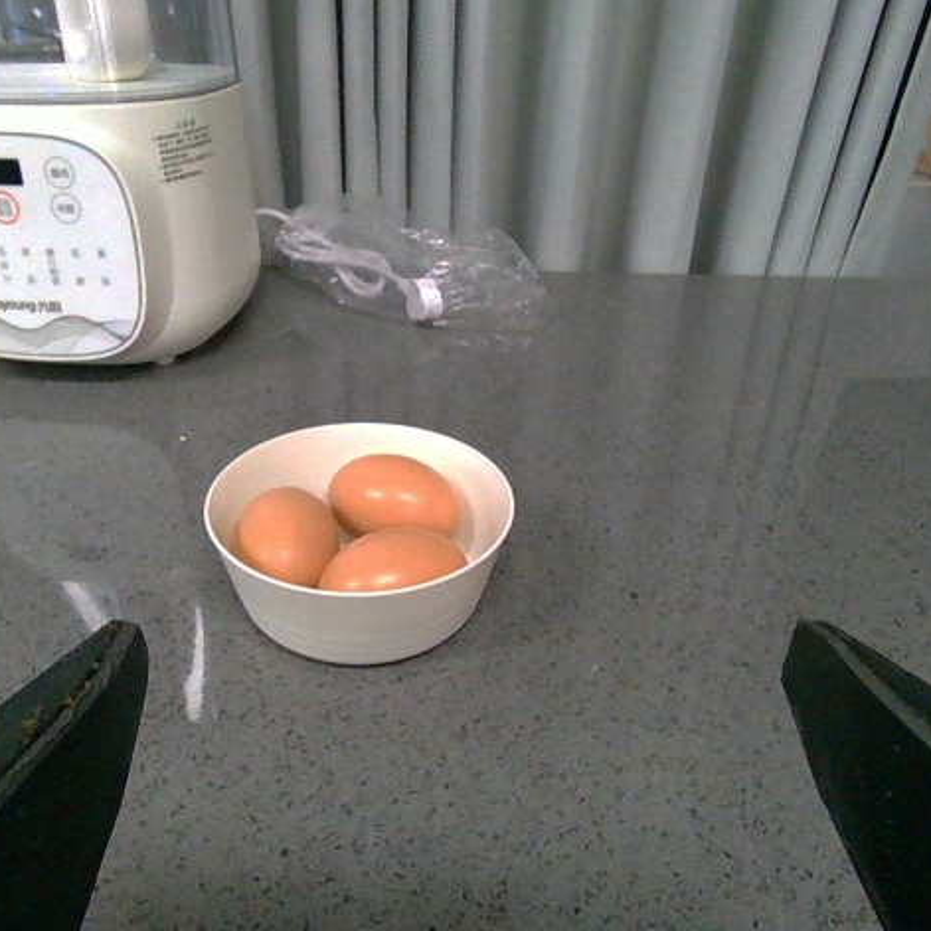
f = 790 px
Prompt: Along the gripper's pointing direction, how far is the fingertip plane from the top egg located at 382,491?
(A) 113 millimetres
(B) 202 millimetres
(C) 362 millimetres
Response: (B) 202 millimetres

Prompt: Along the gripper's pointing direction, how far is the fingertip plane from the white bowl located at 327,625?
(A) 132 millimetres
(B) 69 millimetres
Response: (A) 132 millimetres

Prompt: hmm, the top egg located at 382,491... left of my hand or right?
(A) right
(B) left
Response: (B) left

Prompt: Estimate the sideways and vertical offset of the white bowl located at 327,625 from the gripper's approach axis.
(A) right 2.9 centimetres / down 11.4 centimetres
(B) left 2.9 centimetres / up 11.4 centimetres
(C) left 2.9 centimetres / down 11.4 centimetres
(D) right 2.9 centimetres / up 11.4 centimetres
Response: (C) left 2.9 centimetres / down 11.4 centimetres

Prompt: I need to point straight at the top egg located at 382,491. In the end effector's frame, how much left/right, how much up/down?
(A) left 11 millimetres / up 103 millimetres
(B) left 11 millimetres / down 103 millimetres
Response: (B) left 11 millimetres / down 103 millimetres

